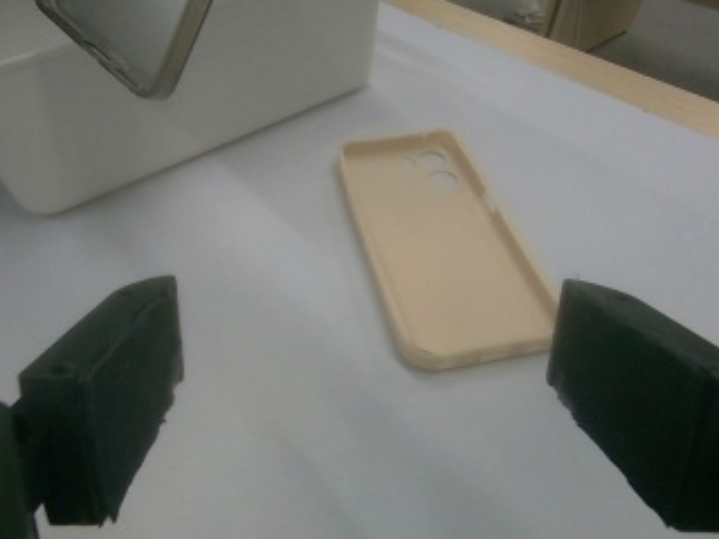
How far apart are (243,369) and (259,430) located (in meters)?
0.030

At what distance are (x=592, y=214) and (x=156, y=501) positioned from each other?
0.269 metres

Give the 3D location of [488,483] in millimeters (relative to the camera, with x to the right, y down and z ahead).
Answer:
(49, 82, 190)

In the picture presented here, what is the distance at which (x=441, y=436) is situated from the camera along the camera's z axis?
202mm

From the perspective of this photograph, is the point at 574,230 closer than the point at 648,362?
No

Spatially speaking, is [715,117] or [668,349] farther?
[715,117]

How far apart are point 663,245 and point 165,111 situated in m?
0.290

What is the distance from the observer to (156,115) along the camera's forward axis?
0.275 metres

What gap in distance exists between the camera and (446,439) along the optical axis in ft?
0.660

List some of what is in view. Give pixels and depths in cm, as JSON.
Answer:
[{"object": "tan case", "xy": [441, 245], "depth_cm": 27.2}, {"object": "bin", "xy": [187, 122], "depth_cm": 29.1}]

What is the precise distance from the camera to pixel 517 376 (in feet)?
0.728

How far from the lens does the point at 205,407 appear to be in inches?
8.06

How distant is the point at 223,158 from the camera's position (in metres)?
0.317

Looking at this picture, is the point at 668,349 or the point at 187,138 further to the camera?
the point at 187,138

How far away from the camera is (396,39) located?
1.436ft

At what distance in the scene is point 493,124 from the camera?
1.154 ft

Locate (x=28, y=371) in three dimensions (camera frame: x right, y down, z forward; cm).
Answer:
(-4.5, 1.4, 6.2)

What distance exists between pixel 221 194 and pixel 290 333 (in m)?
0.112
